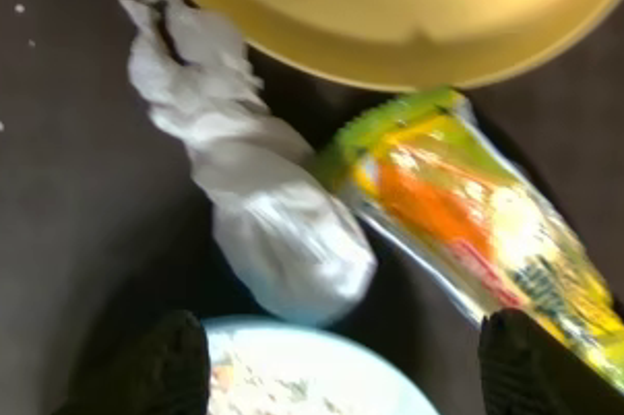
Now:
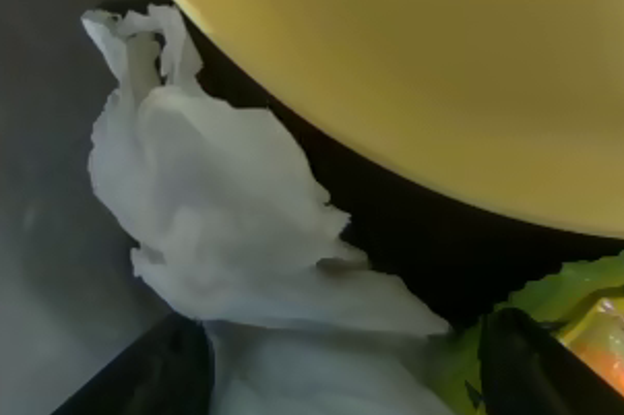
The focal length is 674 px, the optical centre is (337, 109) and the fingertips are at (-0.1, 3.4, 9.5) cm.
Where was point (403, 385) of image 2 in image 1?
[294, 168]
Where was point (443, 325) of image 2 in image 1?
[310, 147]
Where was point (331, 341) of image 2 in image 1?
[255, 142]
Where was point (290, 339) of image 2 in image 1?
[231, 135]
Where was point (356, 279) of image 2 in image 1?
[264, 115]
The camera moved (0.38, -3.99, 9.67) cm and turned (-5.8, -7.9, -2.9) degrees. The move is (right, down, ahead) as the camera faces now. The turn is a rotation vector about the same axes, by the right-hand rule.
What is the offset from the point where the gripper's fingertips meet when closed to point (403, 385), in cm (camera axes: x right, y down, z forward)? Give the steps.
Match in image 1: (294, 168)
Lens distortion: small
Corrected for the turn = (294, 168) rotated by (5.8, 7.9, 2.9) degrees = (386, 100)
Disparity in y = 100 − 385 = -285 px
Pixels from centre = 100 − 109 = -9 px
Depth = (focal length × move down − pixels from centre × move ahead) / disparity = (674 × (-3.99) − (-9) × 9.67) / (-285) = (-2689.26 − (-87.03)) / (-285) = -2602.23 / (-285) = 9.1 cm
Right of the camera = (x − centre x) × depth / focal length = (403 − 337) × 9.1 / 674 = 0.9 cm
Down from the camera = (y − centre y) × depth / focal length = (385 − 109) × 9.1 / 674 = 3.7 cm
Offset = (right, down, depth) − fingertips = (0.9, 3.7, 9.1) − (-0.1, 3.4, 9.5) = (1.0, 0.3, -0.4) cm
Between the fingers? yes
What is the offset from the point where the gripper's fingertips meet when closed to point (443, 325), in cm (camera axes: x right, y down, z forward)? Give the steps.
Match in image 1: (310, 147)
Lens distortion: small
Corrected for the turn = (310, 147) rotated by (5.8, 7.9, 2.9) degrees = (403, 80)
Disparity in y = 80 − 325 = -245 px
Pixels from centre = 80 − 109 = -29 px
Depth = (focal length × move down − pixels from centre × move ahead) / disparity = (674 × (-3.99) − (-29) × 9.67) / (-245) = (-2689.26 − (-280.43)) / (-245) = -2408.83 / (-245) = 9.8 cm
Right of the camera = (x − centre x) × depth / focal length = (443 − 337) × 9.8 / 674 = 1.5 cm
Down from the camera = (y − centre y) × depth / focal length = (325 − 109) × 9.8 / 674 = 3.1 cm
Offset = (right, down, depth) − fingertips = (1.5, 3.1, 9.8) − (-0.1, 3.4, 9.5) = (1.6, -0.3, 0.3) cm
Between the fingers? yes
